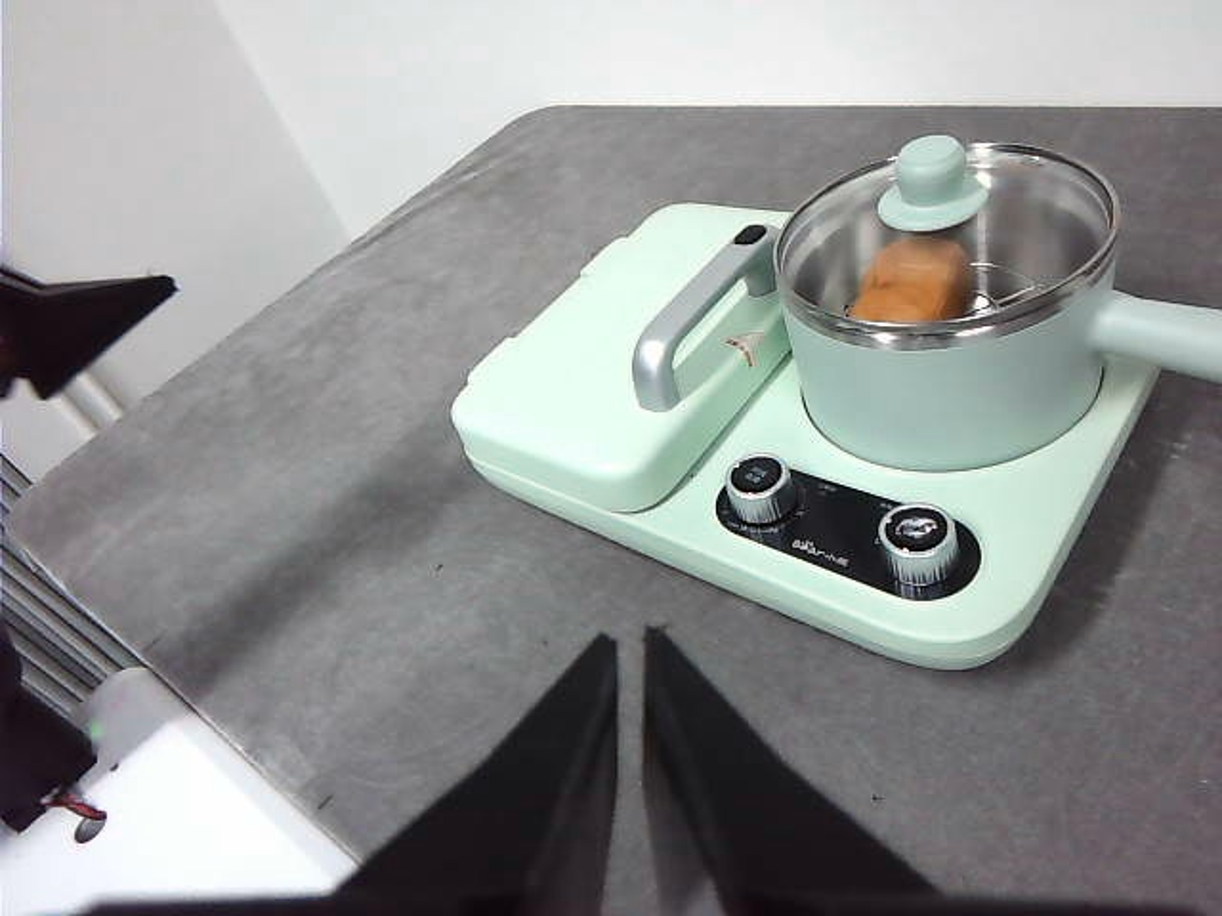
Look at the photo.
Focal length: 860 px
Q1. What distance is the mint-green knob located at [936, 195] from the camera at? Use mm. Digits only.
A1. 391

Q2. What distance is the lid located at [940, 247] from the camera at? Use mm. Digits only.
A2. 416

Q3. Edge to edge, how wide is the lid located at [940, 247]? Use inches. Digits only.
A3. 3.8

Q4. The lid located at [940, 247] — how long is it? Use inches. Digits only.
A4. 6.0

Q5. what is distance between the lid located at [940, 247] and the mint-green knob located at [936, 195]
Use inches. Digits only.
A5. 1.3

